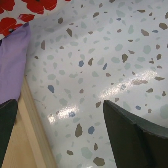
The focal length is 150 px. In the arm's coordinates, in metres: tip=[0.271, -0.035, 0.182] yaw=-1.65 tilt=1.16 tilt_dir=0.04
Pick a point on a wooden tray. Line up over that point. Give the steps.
Wooden tray: pixel (31, 137)
Spot straight below the gripper: (83, 113)
Offset right in the picture ≈ -0.089 m
Offset up in the picture ≈ -0.044 m
Picture right, in the arm's axes = (cos(yaw), sin(yaw)) = (cos(-1.65), sin(-1.65)) = (-0.079, -0.997)
Picture up, in the arm's axes = (-sin(yaw), cos(yaw)) = (0.997, -0.079)
Move = offset right × picture right + offset up × picture up = -0.089 × (-0.079, -0.997) + (-0.044) × (0.997, -0.079) = (-0.037, 0.092) m
Goal = tip + move = (0.271, -0.035) + (-0.037, 0.092) = (0.234, 0.057) m
Distance to move = √((-0.037)² + 0.092²) = 0.099 m
Lined up before moving (within 0.02 m)? 0.099 ≥ 0.02, so no
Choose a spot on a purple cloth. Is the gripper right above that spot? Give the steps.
Purple cloth: pixel (0, 72)
Spot straight below the gripper: (83, 113)
Offset right in the picture ≈ -0.158 m
Offset up in the picture ≈ 0.079 m
Picture right, in the arm's axes = (cos(yaw), sin(yaw)) = (cos(-1.65), sin(-1.65)) = (-0.079, -0.997)
Picture up, in the arm's axes = (-sin(yaw), cos(yaw)) = (0.997, -0.079)
Move = offset right × picture right + offset up × picture up = -0.158 × (-0.079, -0.997) + 0.079 × (0.997, -0.079) = (0.091, 0.151) m
Goal = tip + move = (0.271, -0.035) + (0.091, 0.151) = (0.362, 0.116) m
Distance to move = √(0.091² + 0.151²) = 0.176 m
Lined up (within 0.02 m)? 0.176 ≥ 0.02, so no
